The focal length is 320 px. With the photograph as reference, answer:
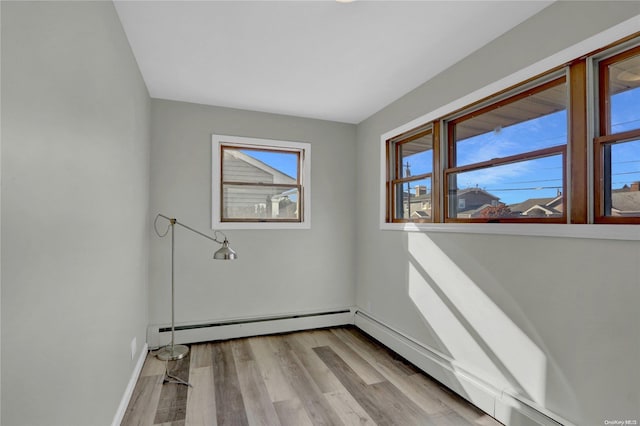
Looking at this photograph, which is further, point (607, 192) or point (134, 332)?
point (134, 332)

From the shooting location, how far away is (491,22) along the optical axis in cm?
207

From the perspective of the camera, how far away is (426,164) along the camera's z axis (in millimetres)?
3062

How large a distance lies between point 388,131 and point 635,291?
249cm

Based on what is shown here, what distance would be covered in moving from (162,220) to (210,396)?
1.84 metres

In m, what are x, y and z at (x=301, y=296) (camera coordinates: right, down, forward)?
(-0.23, 1.03, 3.90)

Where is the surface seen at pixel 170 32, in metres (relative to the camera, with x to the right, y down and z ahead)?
(-1.05, -1.27, 2.22)

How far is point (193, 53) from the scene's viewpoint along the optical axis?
2480 mm

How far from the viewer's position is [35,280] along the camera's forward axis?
1.04 meters

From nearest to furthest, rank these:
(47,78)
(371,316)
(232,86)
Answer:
(47,78) → (232,86) → (371,316)

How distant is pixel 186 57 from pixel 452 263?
8.91ft

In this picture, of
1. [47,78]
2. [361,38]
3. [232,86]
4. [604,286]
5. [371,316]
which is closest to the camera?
[47,78]

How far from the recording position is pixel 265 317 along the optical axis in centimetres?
374

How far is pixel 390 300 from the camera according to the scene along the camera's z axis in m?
3.41

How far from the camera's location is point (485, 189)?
7.89 feet

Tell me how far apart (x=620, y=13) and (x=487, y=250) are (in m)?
1.47

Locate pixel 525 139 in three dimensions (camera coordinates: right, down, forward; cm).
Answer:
(137, -49, 211)

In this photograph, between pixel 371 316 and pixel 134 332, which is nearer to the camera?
pixel 134 332

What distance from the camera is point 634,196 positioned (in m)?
1.58

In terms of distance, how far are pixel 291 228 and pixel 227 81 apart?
5.81 feet

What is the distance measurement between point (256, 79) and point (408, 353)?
2.94 meters

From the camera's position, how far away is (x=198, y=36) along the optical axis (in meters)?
2.26

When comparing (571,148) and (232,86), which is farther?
(232,86)
